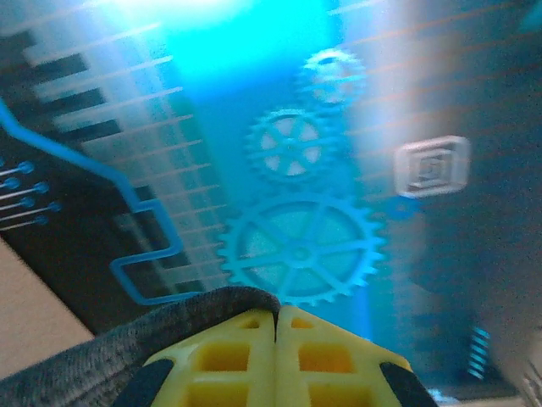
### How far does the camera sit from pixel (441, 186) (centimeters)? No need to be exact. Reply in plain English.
From the viewpoint of this photo, pixel (441, 186) is 49 cm away.

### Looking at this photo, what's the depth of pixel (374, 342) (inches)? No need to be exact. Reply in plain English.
In this image, the depth of pixel (374, 342) is roughly 28 in.

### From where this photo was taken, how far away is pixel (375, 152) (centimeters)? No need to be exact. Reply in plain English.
Pixel (375, 152) lies at roughly 46 cm from the camera.

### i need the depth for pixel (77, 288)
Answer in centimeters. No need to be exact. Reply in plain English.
From the viewpoint of this photo, pixel (77, 288) is 64 cm away.

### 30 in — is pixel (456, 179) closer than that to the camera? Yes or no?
yes

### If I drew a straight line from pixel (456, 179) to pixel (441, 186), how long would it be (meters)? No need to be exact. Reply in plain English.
The vector from pixel (456, 179) to pixel (441, 186) has a length of 0.02 m.

